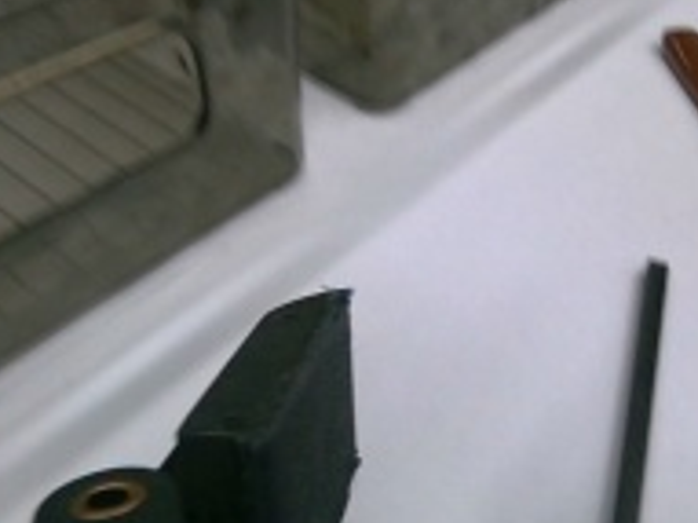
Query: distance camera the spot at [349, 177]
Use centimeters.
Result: 24 cm
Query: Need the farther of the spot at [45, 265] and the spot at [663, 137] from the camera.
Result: The spot at [663, 137]
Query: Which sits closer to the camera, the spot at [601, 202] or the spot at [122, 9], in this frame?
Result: The spot at [122, 9]
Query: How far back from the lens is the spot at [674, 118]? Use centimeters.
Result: 26 cm
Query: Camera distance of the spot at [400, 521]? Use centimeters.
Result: 17 cm
